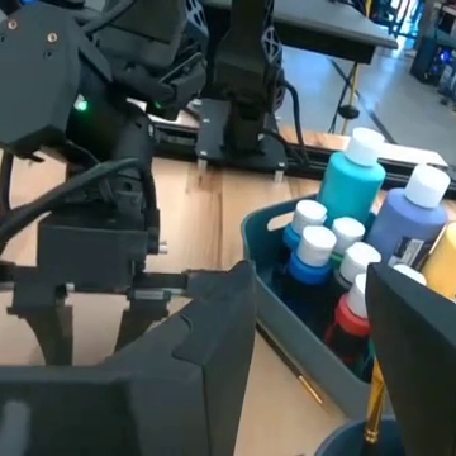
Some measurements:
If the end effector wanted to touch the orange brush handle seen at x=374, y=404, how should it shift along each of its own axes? Right: 2.9 centimeters; down: 7.1 centimeters; forward: 3.7 centimeters
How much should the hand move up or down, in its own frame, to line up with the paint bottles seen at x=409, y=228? Down: 4.9 centimeters
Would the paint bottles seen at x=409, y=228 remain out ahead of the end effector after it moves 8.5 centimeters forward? Yes
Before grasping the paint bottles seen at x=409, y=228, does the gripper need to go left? No
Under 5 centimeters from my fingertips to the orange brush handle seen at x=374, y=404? No
